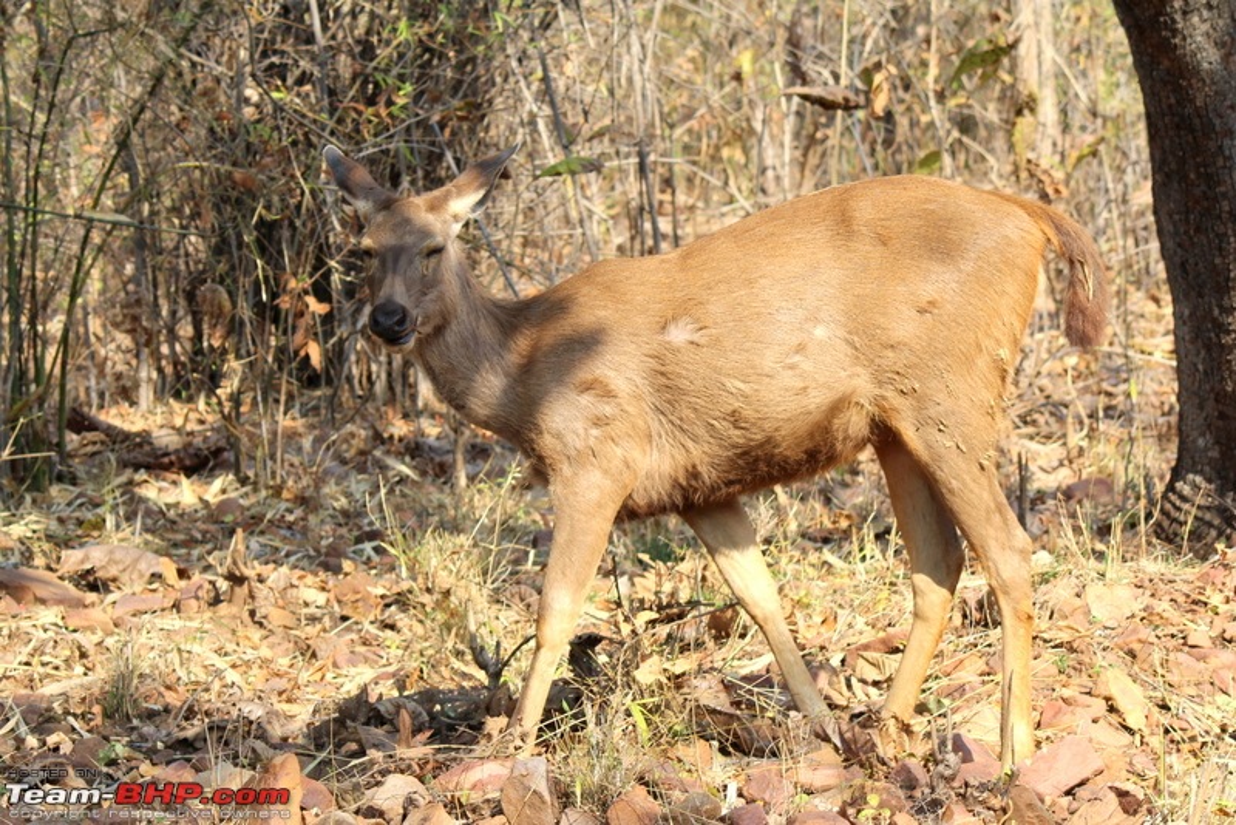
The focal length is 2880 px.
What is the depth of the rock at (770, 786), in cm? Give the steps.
Opposite edges: (740, 788), (794, 788)
Physical span ≈ 17.7 cm
Span in the image = 794 − 740 = 54 px
Depth = focal length × physical span / span in the image = 2880 × 17.7 / 54 = 944.0 cm
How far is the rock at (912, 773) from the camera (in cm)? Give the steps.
Opposite edges: (890, 776), (929, 776)
Physical span ≈ 12.8 cm
Span in the image = 929 − 890 = 39 px
Depth = focal length × physical span / span in the image = 2880 × 12.8 / 39 = 945.2 cm
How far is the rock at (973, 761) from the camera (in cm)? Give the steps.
Opposite edges: (958, 732), (958, 783)
Physical span ≈ 17.2 cm
Span in the image = 783 − 732 = 51 px
Depth = focal length × physical span / span in the image = 2880 × 17.2 / 51 = 971.3 cm
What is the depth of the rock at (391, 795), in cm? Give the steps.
Opposite edges: (364, 812), (413, 776)
Physical span ≈ 19.4 cm
Span in the image = √((413 − 364)² + (812 − 776)²) = 61 px
Depth = focal length × physical span / span in the image = 2880 × 19.4 / 61 = 915.9 cm
